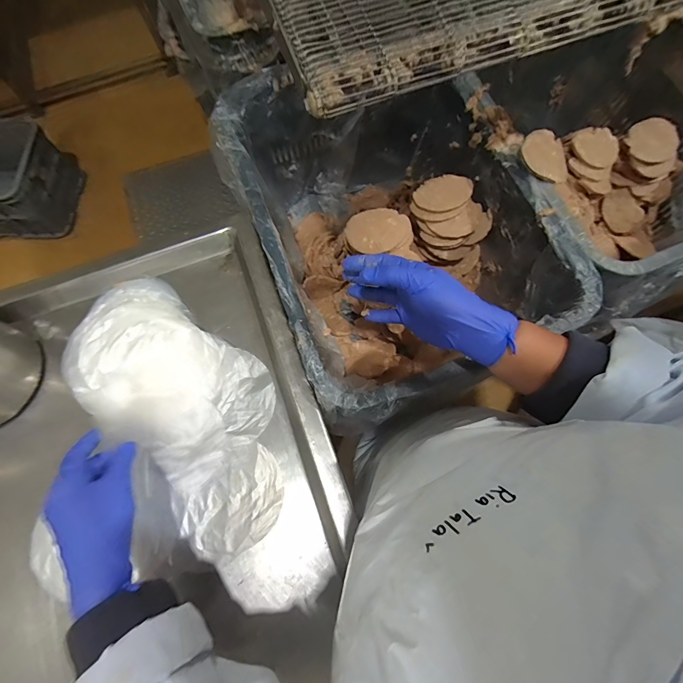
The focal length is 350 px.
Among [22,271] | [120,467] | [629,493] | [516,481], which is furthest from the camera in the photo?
[22,271]

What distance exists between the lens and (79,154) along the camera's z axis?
1.657m

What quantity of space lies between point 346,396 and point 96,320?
0.333 metres

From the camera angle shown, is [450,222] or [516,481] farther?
[450,222]

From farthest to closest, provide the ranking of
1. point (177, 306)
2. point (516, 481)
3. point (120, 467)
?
point (177, 306) > point (120, 467) > point (516, 481)

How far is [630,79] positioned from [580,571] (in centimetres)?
88.4

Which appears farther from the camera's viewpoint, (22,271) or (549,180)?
(22,271)

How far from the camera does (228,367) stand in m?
0.437

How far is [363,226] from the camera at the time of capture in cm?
50.6

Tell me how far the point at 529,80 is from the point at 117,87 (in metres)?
1.926

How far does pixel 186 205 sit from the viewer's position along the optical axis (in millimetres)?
1155

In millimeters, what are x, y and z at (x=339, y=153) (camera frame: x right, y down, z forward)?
(-3, -363, 682)

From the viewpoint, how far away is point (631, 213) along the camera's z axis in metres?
0.596

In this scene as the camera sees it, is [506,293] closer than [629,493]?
No

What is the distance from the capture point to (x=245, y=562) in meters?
0.385

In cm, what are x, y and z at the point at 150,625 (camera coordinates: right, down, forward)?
(-14.9, 22.0, 27.5)

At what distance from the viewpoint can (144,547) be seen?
385mm

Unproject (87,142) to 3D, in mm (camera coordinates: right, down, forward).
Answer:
(-1200, -944, 1675)

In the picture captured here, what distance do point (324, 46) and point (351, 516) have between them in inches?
18.10

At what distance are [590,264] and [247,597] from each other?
21.32 inches

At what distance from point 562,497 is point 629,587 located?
2.13 inches

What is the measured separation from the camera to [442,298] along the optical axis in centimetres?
30.4

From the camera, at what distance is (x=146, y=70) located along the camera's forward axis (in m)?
1.693
